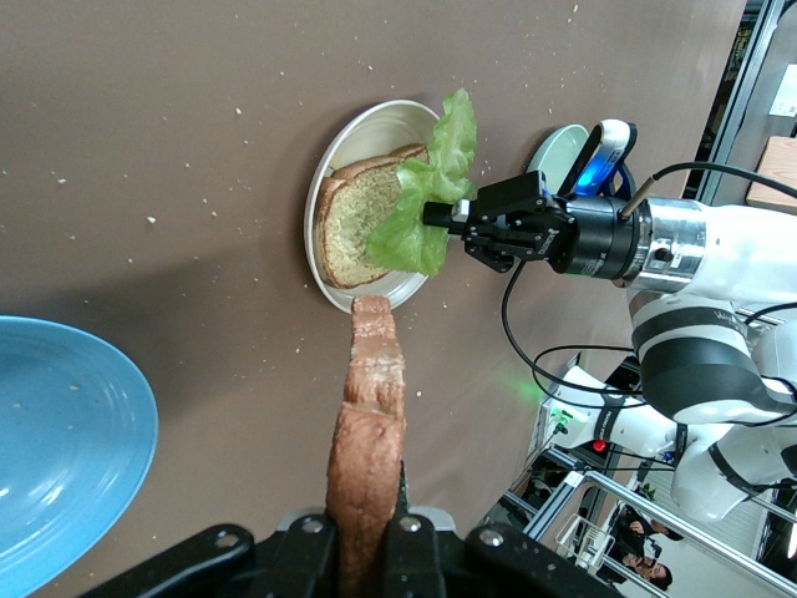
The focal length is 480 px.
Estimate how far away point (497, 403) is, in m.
0.893
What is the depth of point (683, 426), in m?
1.028
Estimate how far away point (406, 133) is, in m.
0.448
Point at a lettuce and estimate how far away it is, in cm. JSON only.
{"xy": [407, 246], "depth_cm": 41.8}
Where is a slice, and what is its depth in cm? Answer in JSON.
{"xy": [361, 193], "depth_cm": 41.5}
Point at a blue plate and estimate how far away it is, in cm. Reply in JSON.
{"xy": [79, 414], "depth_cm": 31.0}
